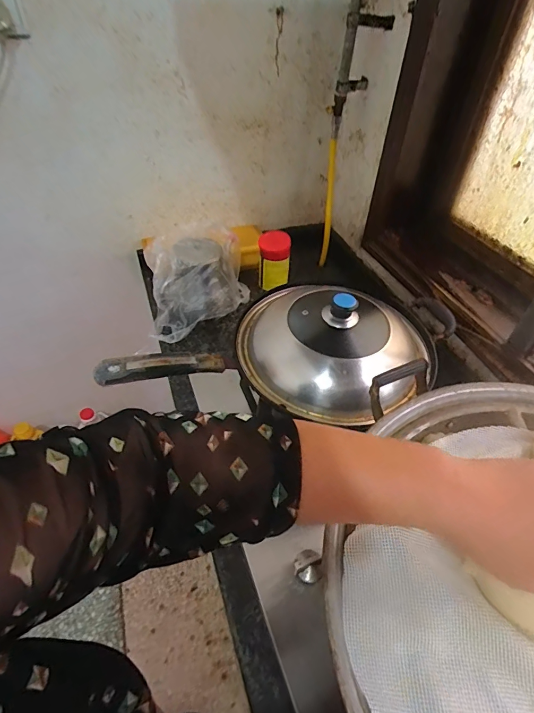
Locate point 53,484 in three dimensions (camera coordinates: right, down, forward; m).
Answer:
(-0.109, 0.065, 0.199)

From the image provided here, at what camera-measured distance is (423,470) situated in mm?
239

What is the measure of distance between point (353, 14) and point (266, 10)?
18.3 cm

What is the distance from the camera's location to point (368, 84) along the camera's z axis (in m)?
0.886

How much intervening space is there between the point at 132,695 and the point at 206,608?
106.0 cm

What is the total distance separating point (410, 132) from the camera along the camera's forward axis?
0.799 meters

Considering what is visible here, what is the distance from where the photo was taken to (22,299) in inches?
43.00

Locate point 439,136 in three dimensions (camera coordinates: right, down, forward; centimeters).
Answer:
(36.0, -45.8, 81.7)

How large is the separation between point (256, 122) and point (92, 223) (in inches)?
17.98

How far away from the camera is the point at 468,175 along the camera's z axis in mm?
805

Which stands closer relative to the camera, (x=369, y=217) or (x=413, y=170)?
(x=413, y=170)

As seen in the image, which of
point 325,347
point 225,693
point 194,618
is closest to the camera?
point 325,347

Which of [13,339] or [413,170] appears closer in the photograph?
[413,170]

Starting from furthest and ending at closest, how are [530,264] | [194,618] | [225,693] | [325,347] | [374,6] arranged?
[194,618], [225,693], [374,6], [530,264], [325,347]

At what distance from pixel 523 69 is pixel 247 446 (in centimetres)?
81.6

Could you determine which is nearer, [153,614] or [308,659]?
[308,659]

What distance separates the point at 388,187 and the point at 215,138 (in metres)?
0.418

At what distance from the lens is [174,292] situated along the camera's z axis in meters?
0.775

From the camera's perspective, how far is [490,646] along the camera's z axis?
0.276 metres

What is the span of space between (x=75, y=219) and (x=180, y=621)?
3.699 ft

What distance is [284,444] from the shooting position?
0.241 m

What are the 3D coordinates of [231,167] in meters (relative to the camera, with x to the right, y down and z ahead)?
(-0.087, -0.463, 0.959)

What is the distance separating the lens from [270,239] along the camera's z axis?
0.917 meters
